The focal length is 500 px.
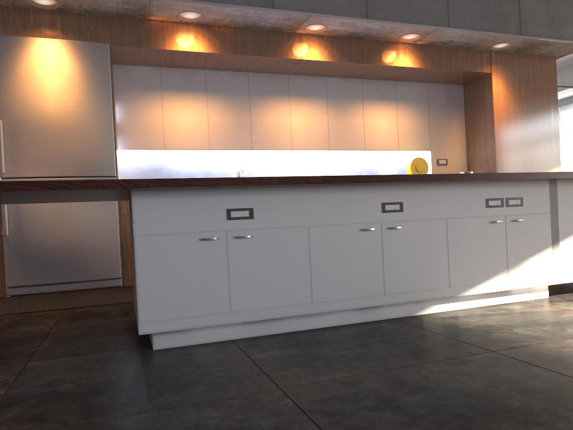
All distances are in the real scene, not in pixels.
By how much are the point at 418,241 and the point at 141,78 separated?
3.58 metres

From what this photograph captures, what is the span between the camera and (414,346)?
2.63 meters

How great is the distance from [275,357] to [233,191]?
3.28ft

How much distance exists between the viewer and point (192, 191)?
2854 mm

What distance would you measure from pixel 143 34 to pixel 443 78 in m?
3.69

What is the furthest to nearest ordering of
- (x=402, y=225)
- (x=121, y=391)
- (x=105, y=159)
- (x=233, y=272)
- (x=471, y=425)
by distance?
(x=105, y=159), (x=402, y=225), (x=233, y=272), (x=121, y=391), (x=471, y=425)

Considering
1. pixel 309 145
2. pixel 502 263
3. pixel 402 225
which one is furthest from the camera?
pixel 309 145

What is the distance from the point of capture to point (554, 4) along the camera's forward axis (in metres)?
5.97

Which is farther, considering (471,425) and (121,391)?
(121,391)

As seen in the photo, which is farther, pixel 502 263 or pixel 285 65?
pixel 285 65

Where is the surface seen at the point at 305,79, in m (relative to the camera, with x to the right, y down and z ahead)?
(-0.03, -1.76, 5.94)

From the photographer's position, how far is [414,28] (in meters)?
5.37

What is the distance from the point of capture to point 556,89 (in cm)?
660

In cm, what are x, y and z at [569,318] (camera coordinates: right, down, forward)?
(164, 58, 310)

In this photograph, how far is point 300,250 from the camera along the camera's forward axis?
308 centimetres

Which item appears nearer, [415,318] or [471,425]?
[471,425]

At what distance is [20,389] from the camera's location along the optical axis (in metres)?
2.23

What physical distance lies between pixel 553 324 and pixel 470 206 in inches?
38.5

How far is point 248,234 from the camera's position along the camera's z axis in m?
2.97

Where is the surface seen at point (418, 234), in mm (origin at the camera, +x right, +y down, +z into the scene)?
(755, 62, 3381)

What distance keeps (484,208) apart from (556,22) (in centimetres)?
376

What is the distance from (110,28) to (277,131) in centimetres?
204

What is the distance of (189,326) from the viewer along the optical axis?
284cm
